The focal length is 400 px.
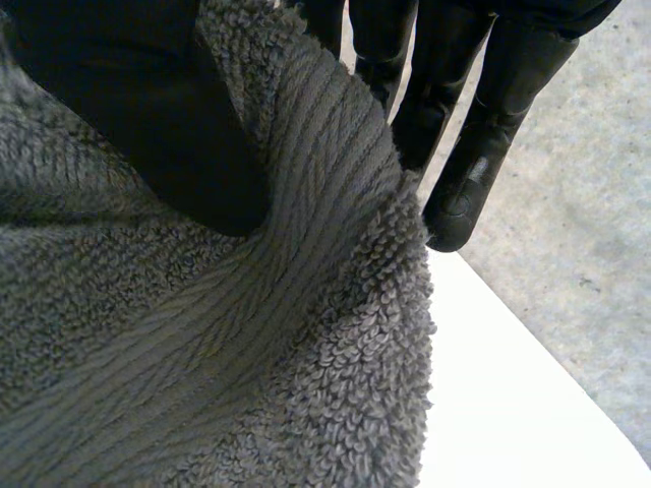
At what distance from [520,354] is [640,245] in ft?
0.69

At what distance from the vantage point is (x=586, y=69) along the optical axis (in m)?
0.52

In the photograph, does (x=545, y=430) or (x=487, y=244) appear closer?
(x=545, y=430)

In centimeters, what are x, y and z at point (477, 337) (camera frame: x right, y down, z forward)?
(19.0, 11.8, 48.8)

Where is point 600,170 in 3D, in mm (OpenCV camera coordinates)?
(369, -93, 525)

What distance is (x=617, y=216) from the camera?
0.52 meters

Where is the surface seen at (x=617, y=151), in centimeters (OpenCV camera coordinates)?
(38.3, -11.5, 51.3)

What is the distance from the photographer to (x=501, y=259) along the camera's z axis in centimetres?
60.4

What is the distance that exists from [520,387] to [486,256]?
0.21 m

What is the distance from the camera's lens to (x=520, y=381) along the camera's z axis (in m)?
0.48

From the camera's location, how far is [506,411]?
418 mm

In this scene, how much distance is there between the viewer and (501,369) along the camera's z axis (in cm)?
47.0

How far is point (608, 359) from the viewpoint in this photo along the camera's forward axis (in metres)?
0.55

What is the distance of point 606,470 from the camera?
0.46 metres

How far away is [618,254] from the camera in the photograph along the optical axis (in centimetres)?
52.9

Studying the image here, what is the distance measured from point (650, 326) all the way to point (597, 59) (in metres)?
0.36

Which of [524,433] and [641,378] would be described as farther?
[641,378]

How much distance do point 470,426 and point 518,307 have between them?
0.29 meters

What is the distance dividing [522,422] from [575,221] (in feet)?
0.95

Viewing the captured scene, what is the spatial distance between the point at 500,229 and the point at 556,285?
0.11 metres

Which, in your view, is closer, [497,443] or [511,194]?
[497,443]
